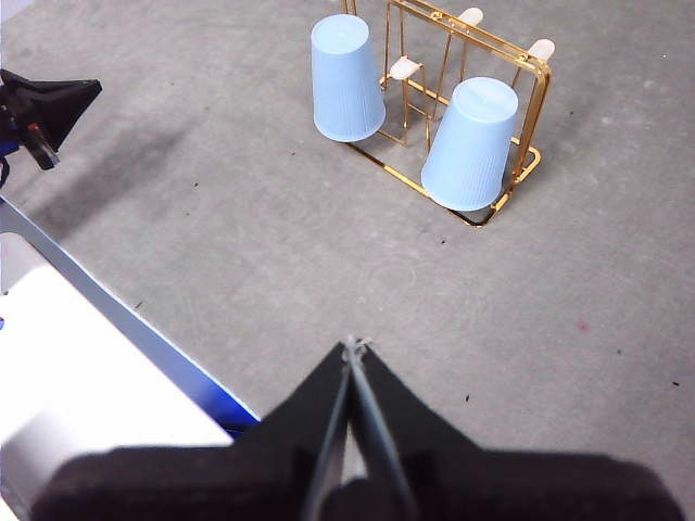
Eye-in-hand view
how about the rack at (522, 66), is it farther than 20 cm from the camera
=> Yep
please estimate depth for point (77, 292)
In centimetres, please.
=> 52.6
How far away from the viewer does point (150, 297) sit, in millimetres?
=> 517
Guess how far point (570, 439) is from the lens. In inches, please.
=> 16.8
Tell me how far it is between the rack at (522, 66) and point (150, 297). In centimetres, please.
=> 42.2
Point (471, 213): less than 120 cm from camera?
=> Yep
